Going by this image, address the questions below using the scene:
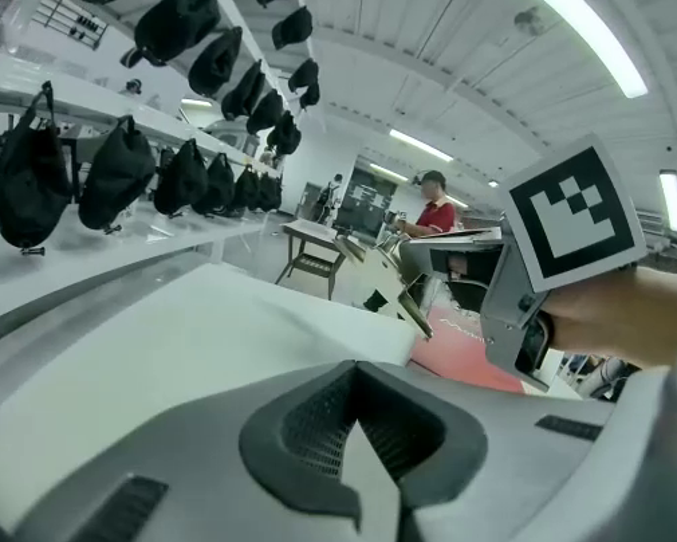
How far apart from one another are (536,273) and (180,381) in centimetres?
26.5

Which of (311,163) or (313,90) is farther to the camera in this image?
(311,163)

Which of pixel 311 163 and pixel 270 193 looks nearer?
pixel 270 193

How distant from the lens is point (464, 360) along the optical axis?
24.9 cm

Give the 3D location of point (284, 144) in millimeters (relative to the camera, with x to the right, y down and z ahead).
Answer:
(-366, -835, 1192)

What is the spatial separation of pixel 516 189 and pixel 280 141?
140.1 centimetres

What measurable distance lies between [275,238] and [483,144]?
4055 mm

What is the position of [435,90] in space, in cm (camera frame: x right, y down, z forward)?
(124.3, -239.9, 194.4)

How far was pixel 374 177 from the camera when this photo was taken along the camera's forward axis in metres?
4.433

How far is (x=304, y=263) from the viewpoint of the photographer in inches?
77.62

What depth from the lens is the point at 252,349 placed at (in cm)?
20.8

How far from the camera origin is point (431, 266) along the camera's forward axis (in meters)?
0.164

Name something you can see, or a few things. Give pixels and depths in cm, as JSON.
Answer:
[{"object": "clip", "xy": [401, 297], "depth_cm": 21.1}]

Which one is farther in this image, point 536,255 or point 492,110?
point 492,110

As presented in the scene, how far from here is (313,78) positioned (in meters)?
1.008

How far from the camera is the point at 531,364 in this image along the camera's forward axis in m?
0.110

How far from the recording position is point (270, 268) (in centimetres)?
237.4

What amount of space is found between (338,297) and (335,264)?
0.619 m
